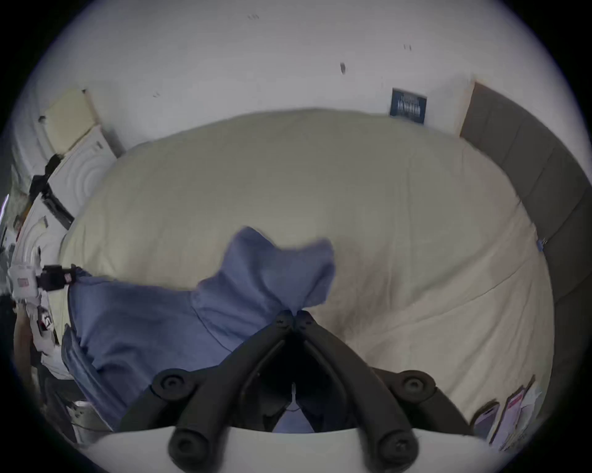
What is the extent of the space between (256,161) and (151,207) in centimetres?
27.9

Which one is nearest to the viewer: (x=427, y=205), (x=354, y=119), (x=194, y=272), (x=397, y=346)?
(x=397, y=346)

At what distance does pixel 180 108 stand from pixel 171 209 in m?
0.81

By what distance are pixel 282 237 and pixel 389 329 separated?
18.2cm

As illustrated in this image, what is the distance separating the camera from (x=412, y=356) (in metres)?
0.14

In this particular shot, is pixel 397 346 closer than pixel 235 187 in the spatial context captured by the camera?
Yes

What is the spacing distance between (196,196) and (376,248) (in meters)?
0.34

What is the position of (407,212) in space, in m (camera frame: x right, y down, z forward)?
(0.181, -0.040, 0.247)

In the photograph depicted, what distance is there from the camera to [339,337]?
0.550 ft

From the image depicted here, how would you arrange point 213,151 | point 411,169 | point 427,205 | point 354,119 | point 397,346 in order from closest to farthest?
point 397,346, point 427,205, point 411,169, point 213,151, point 354,119

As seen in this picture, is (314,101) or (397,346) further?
(314,101)

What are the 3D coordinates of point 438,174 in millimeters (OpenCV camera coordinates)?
(327, -144, 297)

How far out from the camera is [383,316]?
0.17m

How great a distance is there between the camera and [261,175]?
0.33 metres

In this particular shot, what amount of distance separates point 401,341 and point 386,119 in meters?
0.73

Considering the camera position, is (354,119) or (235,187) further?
(354,119)

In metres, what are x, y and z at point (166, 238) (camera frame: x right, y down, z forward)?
(-0.238, 0.002, 0.265)

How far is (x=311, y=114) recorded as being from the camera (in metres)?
0.56

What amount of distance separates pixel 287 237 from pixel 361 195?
0.14 metres

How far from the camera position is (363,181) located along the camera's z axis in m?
0.30

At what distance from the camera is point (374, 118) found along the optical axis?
0.53 metres

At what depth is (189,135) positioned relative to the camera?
2.014 feet

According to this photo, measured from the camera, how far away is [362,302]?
185 mm
